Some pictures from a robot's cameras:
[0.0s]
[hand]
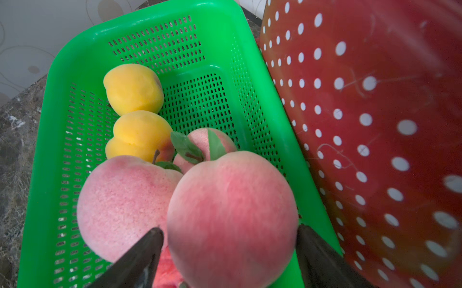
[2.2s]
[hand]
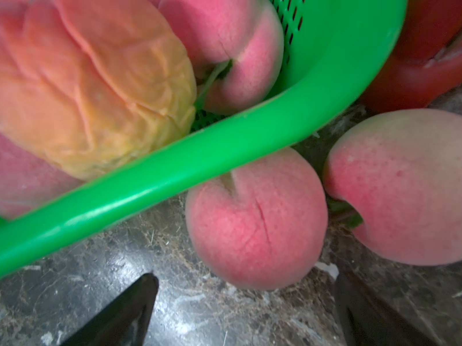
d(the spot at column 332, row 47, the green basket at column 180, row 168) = 0.06 m
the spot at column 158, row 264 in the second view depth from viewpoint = 0.15 m
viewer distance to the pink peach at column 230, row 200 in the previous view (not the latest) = 0.08 m
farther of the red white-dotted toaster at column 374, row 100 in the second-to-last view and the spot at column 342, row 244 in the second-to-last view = the spot at column 342, row 244 in the second-to-last view
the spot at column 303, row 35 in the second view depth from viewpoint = 0.10 m
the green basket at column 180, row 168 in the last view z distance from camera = 0.06 m
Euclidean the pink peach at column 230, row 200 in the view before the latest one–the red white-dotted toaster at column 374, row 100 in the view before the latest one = 0.08 m
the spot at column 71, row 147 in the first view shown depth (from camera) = 0.20 m
